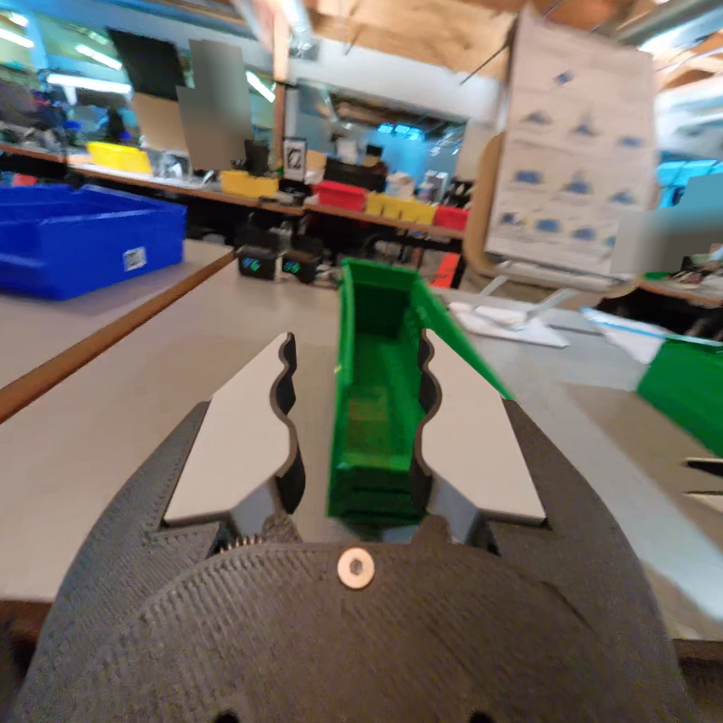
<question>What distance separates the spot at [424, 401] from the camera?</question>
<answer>About 11.2 cm from the camera.</answer>
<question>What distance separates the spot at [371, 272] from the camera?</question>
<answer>About 39.2 cm from the camera.</answer>
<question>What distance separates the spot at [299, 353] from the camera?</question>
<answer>About 42.2 cm from the camera.</answer>
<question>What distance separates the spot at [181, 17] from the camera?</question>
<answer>About 495.4 cm from the camera.</answer>
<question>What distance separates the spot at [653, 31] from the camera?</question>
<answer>About 301.3 cm from the camera.</answer>
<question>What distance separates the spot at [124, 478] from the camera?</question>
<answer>About 22.7 cm from the camera.</answer>
